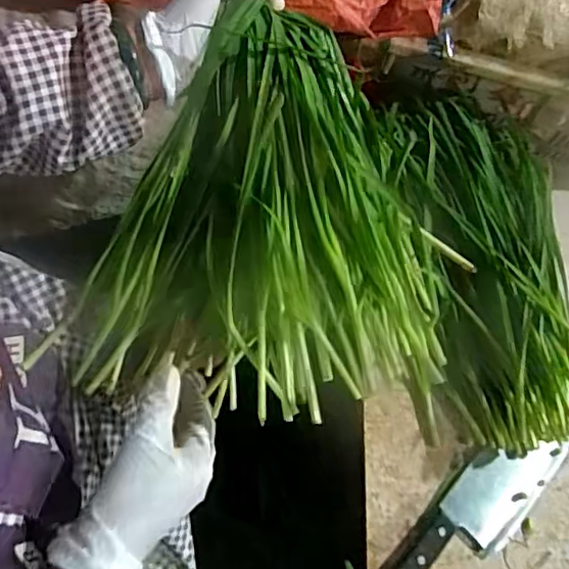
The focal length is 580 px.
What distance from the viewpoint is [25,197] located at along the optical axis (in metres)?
0.642

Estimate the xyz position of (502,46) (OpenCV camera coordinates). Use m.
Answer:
(0.276, -0.306, 0.705)

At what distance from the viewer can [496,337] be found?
617 mm

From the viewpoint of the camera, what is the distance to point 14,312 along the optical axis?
47.2 cm

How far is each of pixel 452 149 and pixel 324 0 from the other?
0.240m

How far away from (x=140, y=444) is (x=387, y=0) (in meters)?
0.560

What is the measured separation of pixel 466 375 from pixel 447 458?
3.36 inches

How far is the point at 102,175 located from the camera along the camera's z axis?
640 millimetres

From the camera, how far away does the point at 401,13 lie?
63.3cm

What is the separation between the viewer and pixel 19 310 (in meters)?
0.474

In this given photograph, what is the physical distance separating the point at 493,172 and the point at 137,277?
1.483ft

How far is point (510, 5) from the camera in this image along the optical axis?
668 mm

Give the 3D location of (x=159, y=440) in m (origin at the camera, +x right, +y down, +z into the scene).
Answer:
(-0.082, 0.098, 0.402)

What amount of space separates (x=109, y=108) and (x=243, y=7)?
0.462 feet

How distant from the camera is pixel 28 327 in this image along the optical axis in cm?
47.4

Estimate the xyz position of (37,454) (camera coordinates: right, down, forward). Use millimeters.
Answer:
(-164, 107, 403)

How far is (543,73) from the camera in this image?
714 millimetres

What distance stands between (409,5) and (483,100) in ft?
0.721
